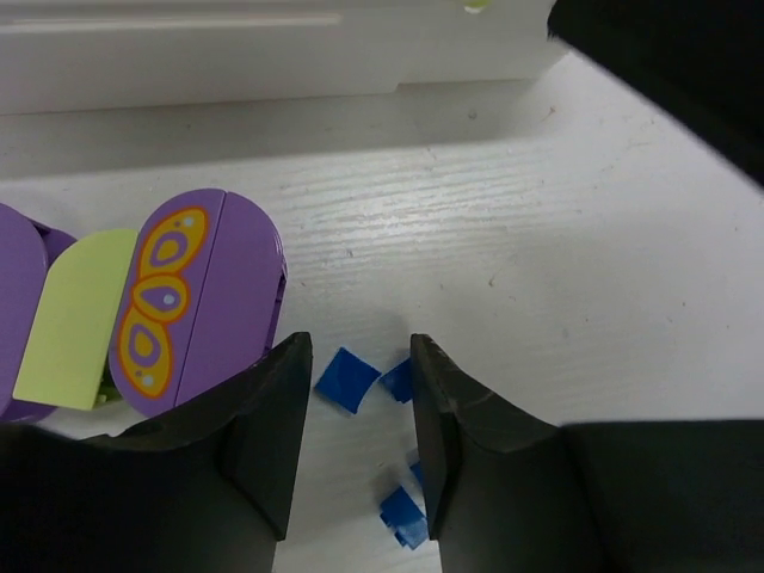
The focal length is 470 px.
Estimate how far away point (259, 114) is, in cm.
16.3
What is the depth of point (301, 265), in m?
0.160
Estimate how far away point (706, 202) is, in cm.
18.8
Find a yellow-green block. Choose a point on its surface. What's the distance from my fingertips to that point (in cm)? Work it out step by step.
Where the fingertips would meet: pixel (366, 344), depth ≈ 14.9 cm
Yellow-green block: pixel (67, 346), depth ≈ 11.7 cm
Ahead = object depth - fingertip depth = 11.7 - 14.9 = -3.2 cm
Right of the fingertips ≈ -7.4 cm
Down from the fingertips ≈ -0.3 cm
Total distance = √(ahead² + right² + down²) = √((-3.2)² + (-7.4)² + (-0.3)²) = 8.1 cm
